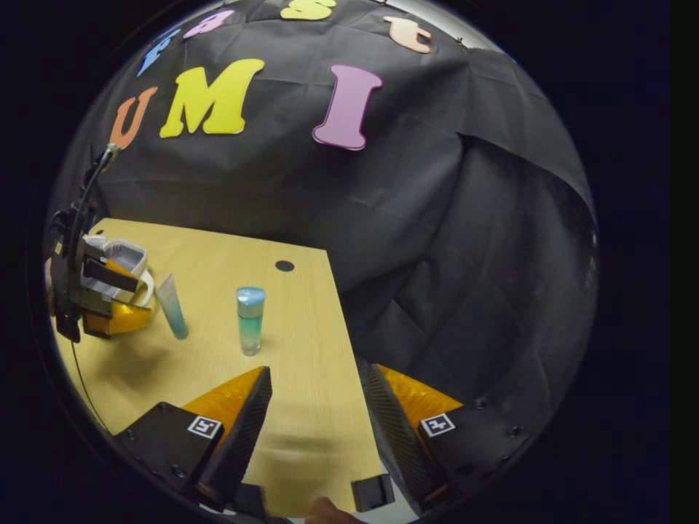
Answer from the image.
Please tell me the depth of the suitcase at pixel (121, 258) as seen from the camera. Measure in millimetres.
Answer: 394 mm
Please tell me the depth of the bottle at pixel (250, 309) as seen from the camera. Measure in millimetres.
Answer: 295 mm
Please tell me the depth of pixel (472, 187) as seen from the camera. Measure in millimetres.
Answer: 737 mm
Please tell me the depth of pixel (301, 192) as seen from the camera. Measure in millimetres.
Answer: 728 mm
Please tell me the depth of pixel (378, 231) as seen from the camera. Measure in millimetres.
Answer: 864 mm
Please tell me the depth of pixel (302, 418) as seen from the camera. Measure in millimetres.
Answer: 288 mm
